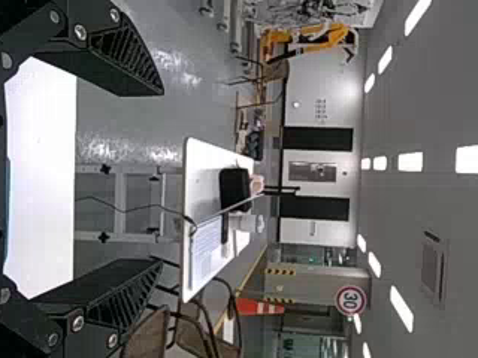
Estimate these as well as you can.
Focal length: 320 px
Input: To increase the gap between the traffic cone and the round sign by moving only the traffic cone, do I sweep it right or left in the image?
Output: left
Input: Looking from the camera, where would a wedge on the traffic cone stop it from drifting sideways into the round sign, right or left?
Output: right
